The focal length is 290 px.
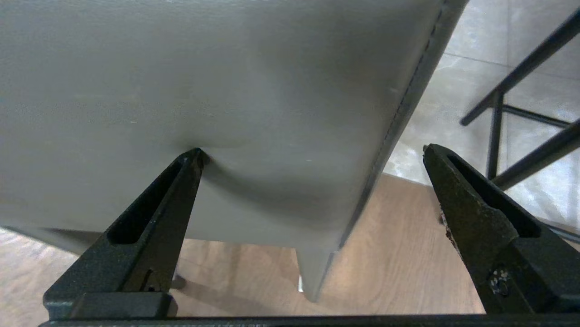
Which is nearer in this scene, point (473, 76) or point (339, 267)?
point (339, 267)

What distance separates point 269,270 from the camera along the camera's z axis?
760 millimetres

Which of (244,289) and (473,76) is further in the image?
(473,76)

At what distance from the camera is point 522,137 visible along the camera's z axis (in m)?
0.931

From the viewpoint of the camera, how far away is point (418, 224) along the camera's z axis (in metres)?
0.803

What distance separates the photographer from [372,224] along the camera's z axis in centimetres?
80.9

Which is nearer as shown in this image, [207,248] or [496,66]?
[207,248]

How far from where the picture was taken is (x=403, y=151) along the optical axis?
917 mm

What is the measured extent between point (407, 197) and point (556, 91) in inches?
28.28

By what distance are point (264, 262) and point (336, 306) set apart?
0.688 feet

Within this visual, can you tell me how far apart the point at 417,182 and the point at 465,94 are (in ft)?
1.368

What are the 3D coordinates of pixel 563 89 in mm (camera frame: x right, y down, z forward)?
(963, -267, 1027)

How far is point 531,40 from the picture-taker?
1149mm

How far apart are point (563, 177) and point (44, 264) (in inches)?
58.48

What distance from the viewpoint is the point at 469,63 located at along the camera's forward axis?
3.608 feet

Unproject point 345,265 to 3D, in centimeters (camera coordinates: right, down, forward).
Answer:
(14.3, 25.9, 75.9)

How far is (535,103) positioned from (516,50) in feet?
0.869

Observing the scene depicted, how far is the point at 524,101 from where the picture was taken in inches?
39.63

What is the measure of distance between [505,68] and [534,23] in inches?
12.91

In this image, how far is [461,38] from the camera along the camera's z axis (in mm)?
1167

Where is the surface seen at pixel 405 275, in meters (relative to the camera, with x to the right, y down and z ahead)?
(0.292, 0.279, 0.742)
